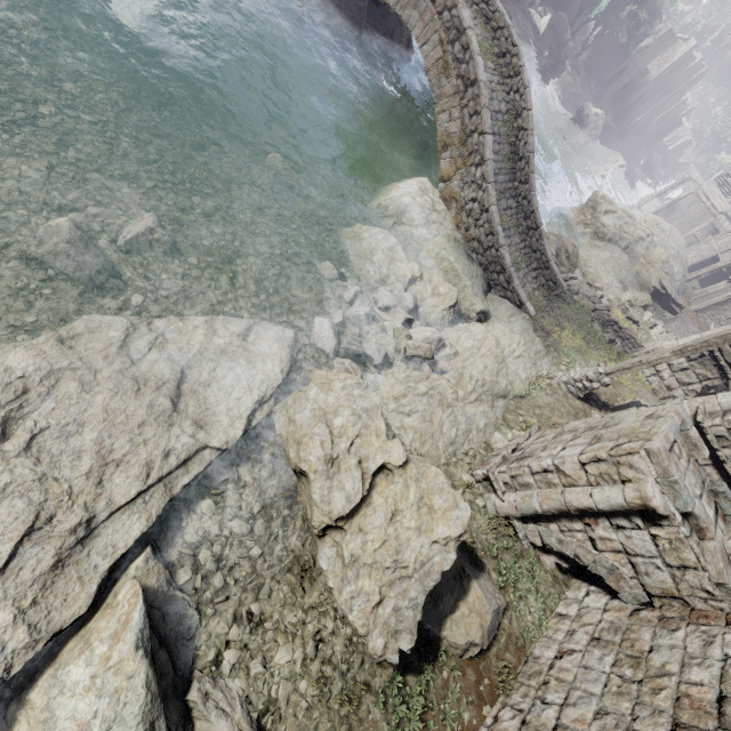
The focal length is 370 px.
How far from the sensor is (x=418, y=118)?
59.7 feet

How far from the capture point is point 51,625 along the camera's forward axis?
3988mm

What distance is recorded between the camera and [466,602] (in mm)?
6168

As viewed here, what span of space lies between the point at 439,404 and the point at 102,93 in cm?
1105

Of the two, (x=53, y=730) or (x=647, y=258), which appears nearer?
(x=53, y=730)

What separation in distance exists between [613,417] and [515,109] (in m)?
12.8

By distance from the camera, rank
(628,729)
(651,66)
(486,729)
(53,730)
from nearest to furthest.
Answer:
(53,730), (628,729), (486,729), (651,66)

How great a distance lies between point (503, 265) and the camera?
12.9 metres

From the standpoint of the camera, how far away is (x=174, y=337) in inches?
260

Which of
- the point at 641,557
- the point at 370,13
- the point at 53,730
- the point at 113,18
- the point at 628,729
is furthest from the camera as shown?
the point at 370,13

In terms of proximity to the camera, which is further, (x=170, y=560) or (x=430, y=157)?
(x=430, y=157)

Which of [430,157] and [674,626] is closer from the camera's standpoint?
[674,626]

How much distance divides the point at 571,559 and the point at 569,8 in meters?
87.5

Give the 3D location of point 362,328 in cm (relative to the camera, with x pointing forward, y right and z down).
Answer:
(941, -7, -96)

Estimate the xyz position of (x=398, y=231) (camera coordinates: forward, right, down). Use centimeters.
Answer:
(1255, 112, -461)

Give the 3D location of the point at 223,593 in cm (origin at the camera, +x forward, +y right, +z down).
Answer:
(521, -203, 325)

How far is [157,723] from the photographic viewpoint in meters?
3.96

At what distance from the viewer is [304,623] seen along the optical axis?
17.8ft

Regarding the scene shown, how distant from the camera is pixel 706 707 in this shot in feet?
15.0

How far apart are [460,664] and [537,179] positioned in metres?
31.1

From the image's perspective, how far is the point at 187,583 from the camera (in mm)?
5098

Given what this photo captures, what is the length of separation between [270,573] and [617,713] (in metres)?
5.12

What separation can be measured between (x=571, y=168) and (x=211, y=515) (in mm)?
45912
